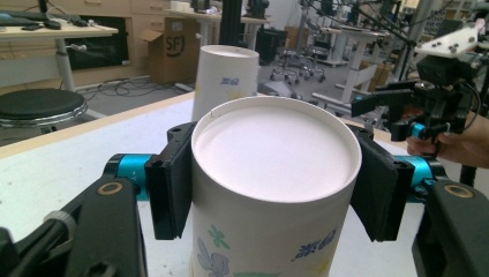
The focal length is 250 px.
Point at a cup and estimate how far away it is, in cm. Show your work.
Location: (273, 156)
Opposite edges: (191, 186), (353, 187)
Size in pixels = √((353 − 191)² + (187 − 186)²) = 162 px
Physical size ≈ 5.2 cm
Depth = focal length × physical size / size in pixels = 250 × 5.2 / 162 = 8.0 cm
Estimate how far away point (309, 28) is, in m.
4.28
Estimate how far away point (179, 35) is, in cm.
246.0
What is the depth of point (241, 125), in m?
0.10
